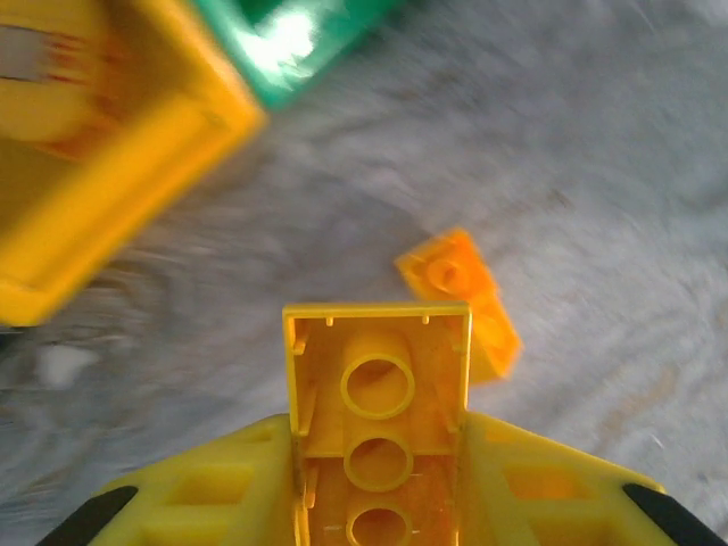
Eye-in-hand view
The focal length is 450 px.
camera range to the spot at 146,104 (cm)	15.9
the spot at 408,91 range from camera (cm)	21.0
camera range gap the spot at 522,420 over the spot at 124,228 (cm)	5.4
